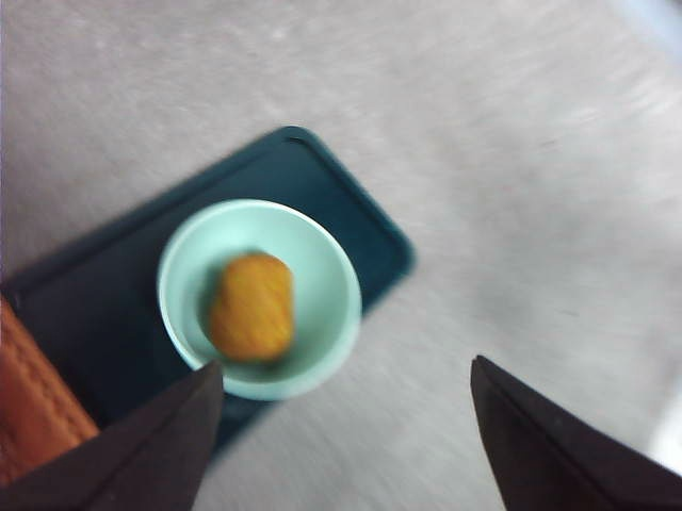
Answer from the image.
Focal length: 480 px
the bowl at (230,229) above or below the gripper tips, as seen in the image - Above.
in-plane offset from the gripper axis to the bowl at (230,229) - Left 0.082m, down 0.028m.
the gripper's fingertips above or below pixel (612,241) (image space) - Below.
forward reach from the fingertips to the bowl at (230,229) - 0.211m.
